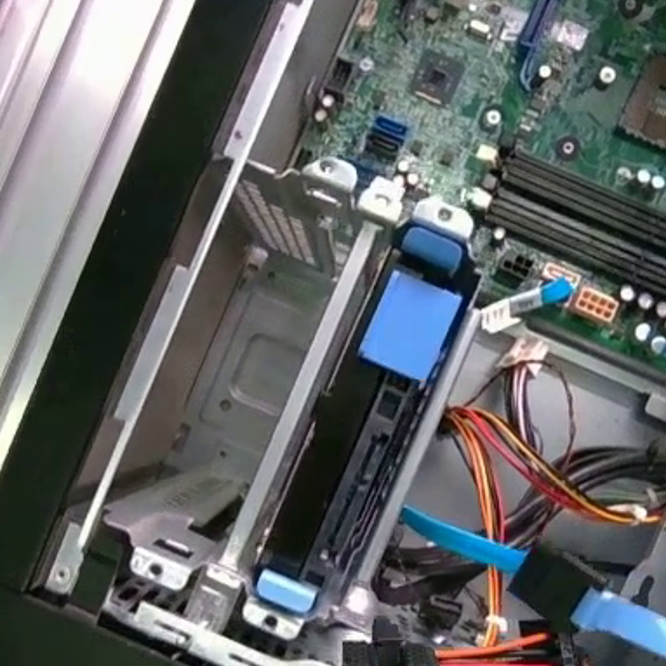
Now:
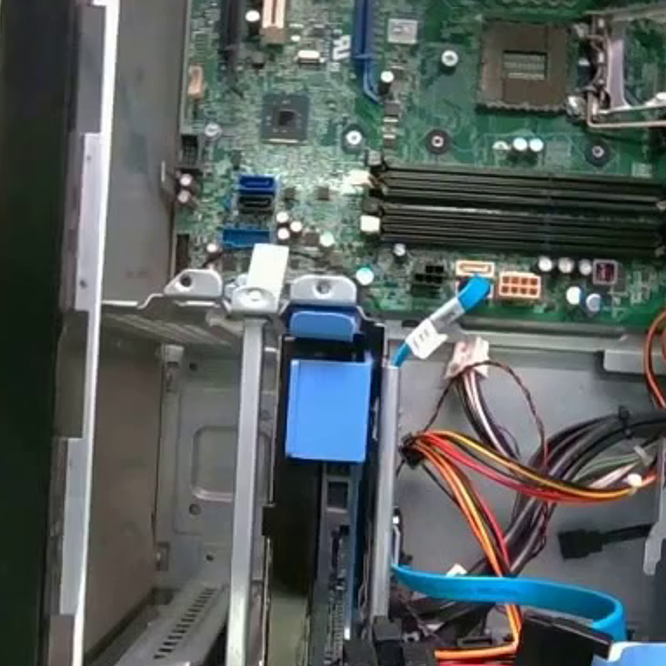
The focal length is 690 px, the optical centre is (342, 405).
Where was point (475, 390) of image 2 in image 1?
[521, 385]
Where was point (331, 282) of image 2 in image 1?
[452, 212]
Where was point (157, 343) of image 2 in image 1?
[249, 239]
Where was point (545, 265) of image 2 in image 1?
[626, 294]
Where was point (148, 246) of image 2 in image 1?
[275, 147]
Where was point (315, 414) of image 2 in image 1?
[398, 324]
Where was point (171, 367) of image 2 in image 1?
[250, 269]
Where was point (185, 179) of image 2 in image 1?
[326, 100]
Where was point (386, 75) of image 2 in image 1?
[544, 70]
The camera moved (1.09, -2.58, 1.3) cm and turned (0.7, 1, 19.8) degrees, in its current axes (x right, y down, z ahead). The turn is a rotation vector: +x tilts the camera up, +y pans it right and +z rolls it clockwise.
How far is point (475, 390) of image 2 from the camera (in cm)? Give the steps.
Match in image 1: (521, 385)
Lens distortion: small
Corrected for the turn = (521, 385) rotated by (-0.7, -1, -19.8) degrees = (492, 336)
Disparity in y = 336 - 390 = -54 px
Pixels from centre = 336 - 405 = -69 px
Depth = (focal length × move down - pixels from centre × move ahead) / disparity = (690 × (-2.58) - (-69) × 1.3) / (-54) = (-1780.2 - (-89.7)) / (-54) = -1690.5 / (-54) = 31.3 cm
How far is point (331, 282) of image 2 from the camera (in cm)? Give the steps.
Match in image 1: (452, 212)
Lens distortion: small
Corrected for the turn = (452, 212) rotated by (-0.7, -1, -19.8) degrees = (370, 198)
Disparity in y = 198 - 282 = -84 px
Pixels from centre = 198 - 405 = -207 px
Depth = (focal length × move down - pixels from centre × move ahead) / disparity = (690 × (-2.58) - (-207) × 1.3) / (-84) = (-1780.2 - (-269.1)) / (-84) = -1511.1 / (-84) = 18.0 cm
